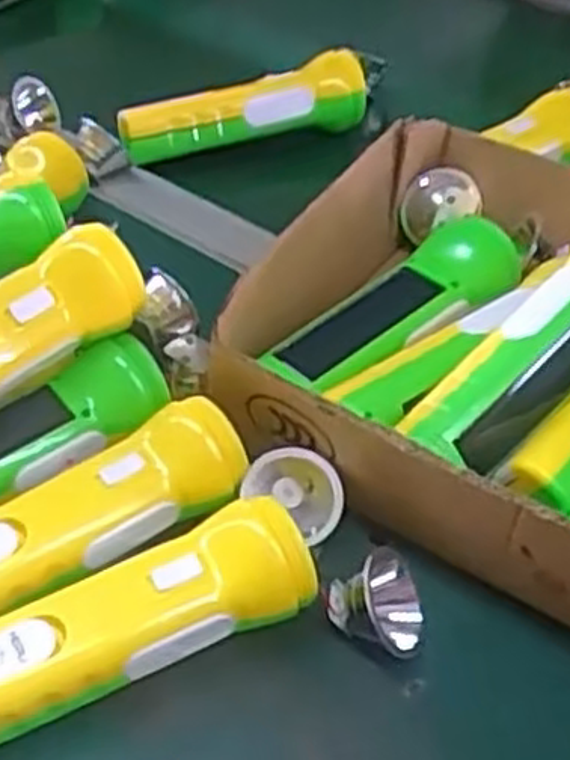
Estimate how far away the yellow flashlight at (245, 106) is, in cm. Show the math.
Edge pixels: (124, 150), (373, 79)
Real size: about 17.5 cm
Size in the image = sqrt((373 - 124)^2 + (150 - 79)^2) = 259 px
Focal length: about 990 px
Distance = focal length * real size / size in the image = 990 * 17.5 / 259 = 66.9 cm
